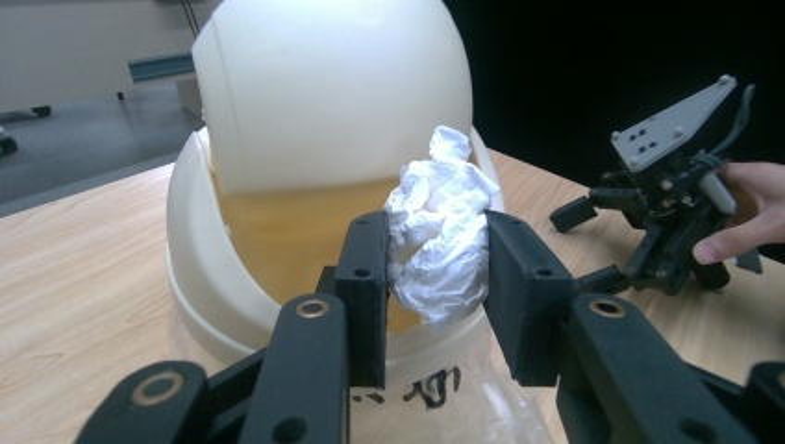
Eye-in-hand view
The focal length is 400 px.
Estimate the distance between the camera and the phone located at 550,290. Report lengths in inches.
Phone not found.
Locate a crumpled white paper wad and estimate the distance from the camera (inches).
439,235, 3.6 inches
Where in the image do you see a cream swing-lid bin, and how far from the camera (in inches)?
306,139, 4.6 inches
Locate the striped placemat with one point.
Not in view.
